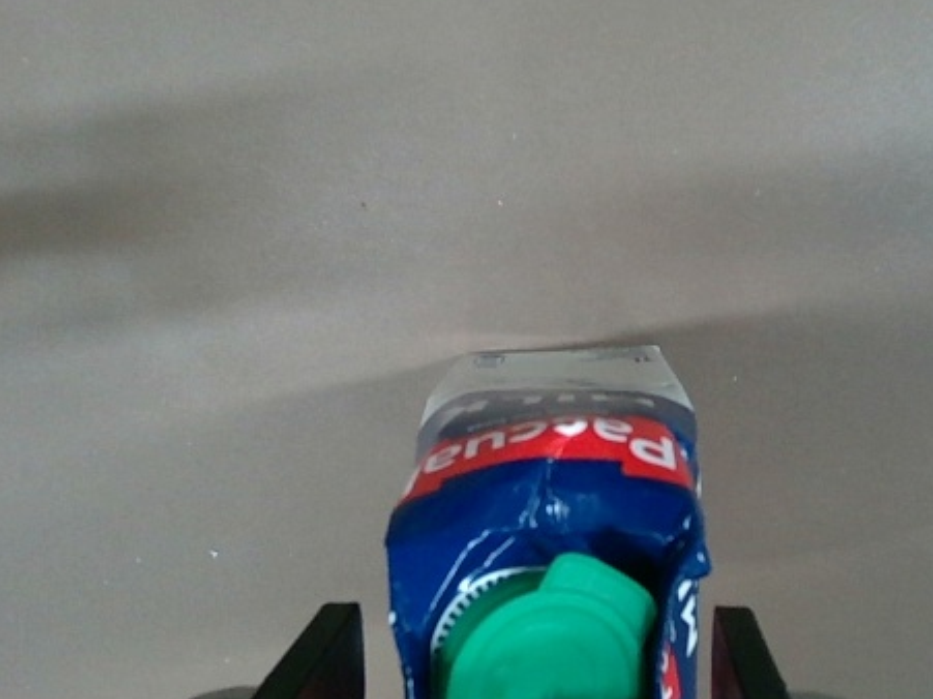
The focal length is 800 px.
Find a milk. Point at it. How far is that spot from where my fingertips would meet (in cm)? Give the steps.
Where the fingertips would meet: pixel (535, 669), depth ≈ 16.4 cm
Milk: pixel (549, 544), depth ≈ 12.2 cm
Forward = object depth - fingertip depth = 12.2 - 16.4 = -4.2 cm
Right of the fingertips ≈ 0.5 cm
Down from the fingertips ≈ -3.5 cm
Straight-line distance = √(forward² + right² + down²) = √((-4.2)² + 0.5² + (-3.5)²) = 5.5 cm
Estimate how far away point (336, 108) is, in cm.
28.2
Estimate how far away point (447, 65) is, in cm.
28.0
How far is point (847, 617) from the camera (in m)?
0.327
